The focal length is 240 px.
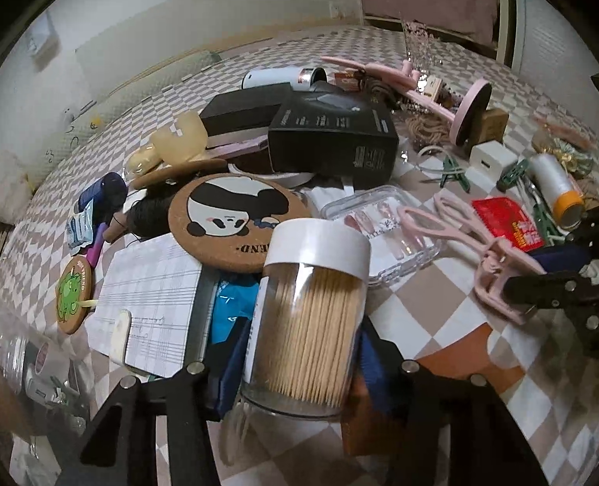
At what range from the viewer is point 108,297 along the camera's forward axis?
157 mm

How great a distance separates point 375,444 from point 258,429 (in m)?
0.065

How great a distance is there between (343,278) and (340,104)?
174 mm

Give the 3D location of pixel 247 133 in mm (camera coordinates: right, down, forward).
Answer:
(-63, -134, 264)

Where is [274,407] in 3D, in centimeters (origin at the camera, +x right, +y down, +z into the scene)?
(-0.9, 6.0, 7.2)

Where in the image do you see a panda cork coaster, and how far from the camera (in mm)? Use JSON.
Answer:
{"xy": [228, 220], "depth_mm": 142}

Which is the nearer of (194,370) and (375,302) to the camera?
(194,370)

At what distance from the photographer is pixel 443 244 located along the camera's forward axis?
0.155m

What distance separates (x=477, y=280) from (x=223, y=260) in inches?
6.11

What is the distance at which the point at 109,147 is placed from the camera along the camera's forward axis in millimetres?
432

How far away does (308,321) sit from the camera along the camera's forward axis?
0.277ft

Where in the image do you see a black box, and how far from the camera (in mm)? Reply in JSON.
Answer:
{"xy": [333, 138], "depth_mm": 165}

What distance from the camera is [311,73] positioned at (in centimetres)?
28.2

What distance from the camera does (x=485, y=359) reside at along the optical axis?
9.2cm

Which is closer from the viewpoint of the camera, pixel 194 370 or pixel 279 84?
pixel 194 370

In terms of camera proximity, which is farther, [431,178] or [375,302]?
[431,178]

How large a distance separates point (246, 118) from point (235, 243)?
19.1 centimetres

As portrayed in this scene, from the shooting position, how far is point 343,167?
0.186m

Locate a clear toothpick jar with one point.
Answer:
[310,316]

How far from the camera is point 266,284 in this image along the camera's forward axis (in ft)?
0.314
